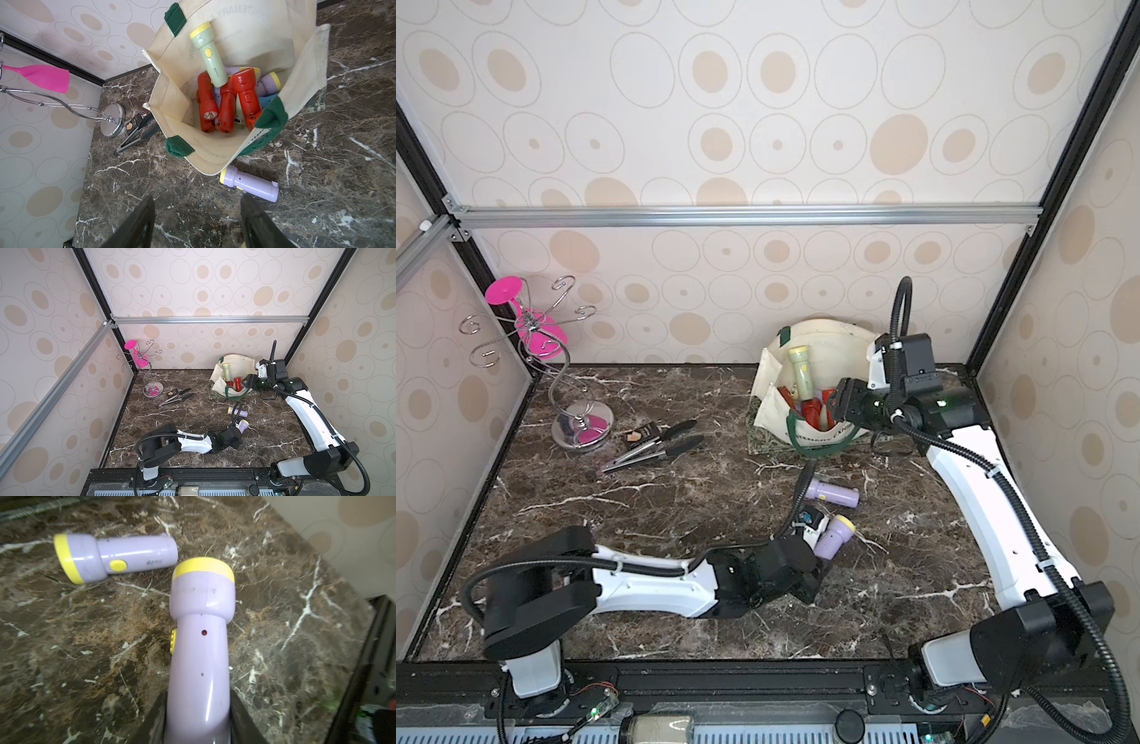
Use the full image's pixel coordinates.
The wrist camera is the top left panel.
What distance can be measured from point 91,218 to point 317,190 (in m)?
0.77

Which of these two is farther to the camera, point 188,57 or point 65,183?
point 65,183

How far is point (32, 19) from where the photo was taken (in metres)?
0.45

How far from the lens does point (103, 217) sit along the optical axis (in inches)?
21.07

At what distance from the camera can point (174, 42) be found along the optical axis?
279 mm

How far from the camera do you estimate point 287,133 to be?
0.32 m

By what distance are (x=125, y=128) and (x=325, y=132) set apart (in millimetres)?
647

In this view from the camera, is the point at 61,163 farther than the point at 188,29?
Yes

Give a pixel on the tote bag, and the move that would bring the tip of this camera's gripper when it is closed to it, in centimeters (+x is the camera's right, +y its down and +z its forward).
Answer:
(171,86), offset (-4.9, -11.6, 16.6)

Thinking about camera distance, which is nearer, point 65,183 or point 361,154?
point 361,154

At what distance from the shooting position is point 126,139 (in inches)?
21.26

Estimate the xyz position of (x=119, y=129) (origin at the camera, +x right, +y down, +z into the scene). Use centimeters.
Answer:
(-33.4, 2.6, 59.2)

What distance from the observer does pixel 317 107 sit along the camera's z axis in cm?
30.3

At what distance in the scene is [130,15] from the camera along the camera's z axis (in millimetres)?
431

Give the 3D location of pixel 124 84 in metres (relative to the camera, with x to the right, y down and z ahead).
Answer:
(-0.342, -0.171, 0.655)

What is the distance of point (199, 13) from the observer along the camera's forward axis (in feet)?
0.88

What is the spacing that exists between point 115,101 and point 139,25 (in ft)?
1.14

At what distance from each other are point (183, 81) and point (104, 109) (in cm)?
53.0
